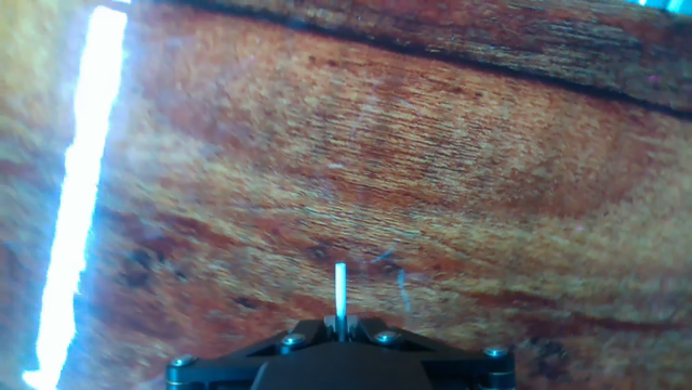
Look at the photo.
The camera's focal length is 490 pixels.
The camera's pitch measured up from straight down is 14 deg.
